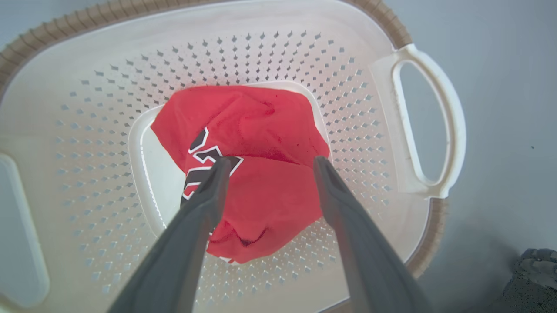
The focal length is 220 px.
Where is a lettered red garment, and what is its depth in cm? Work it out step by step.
Position in the image: (250, 123)
Endpoints: (218, 86), (286, 243)
Span in pixels = √((286 - 218)² + (243 - 86)²) = 171 px
Physical span ≈ 18.7 cm
Distance from the camera = focal length · physical span / span in pixels = 220 · 18.7 / 171 = 24.1 cm
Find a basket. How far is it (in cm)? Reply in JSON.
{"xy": [95, 68], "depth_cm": 16.8}
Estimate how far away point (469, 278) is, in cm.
34.8
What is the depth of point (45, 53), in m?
0.135
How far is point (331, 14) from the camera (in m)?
0.167
